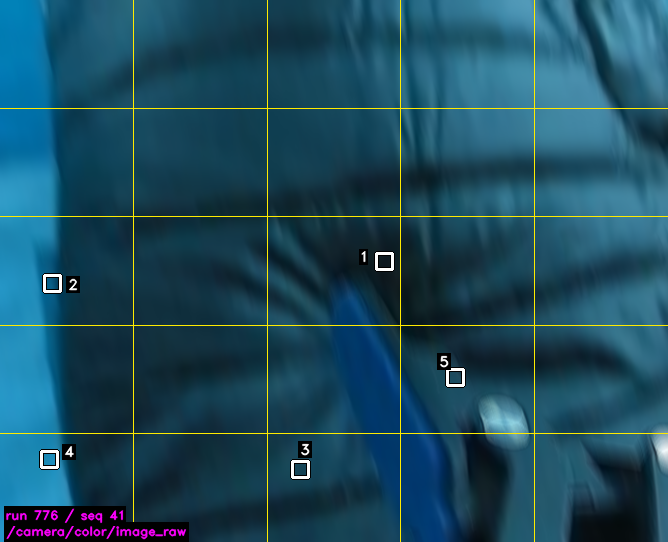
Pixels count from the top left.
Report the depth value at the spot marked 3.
13.5 centimetres from the camera.
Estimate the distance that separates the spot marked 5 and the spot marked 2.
The distance is about 15.3 centimetres.
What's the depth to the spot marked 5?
Somewhere near 9.4 centimetres.
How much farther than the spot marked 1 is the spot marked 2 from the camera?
Looks like 3.9 centimetres.
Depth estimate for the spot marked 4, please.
Approximately 16.7 centimetres.
